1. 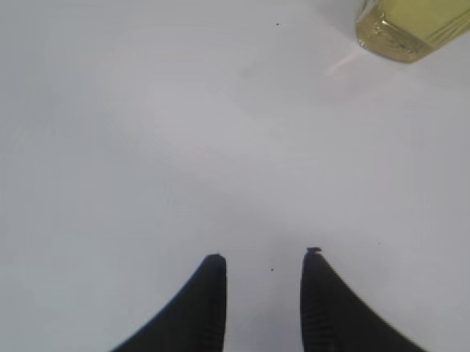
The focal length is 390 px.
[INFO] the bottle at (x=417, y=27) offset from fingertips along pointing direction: 177 millimetres
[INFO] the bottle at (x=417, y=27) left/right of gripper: right
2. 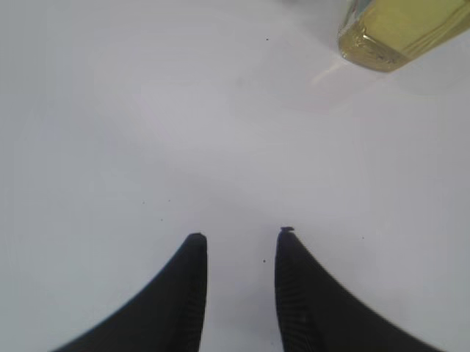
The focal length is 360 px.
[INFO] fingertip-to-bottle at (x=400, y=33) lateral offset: right by 110 millimetres
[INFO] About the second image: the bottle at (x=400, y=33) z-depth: 249 millimetres
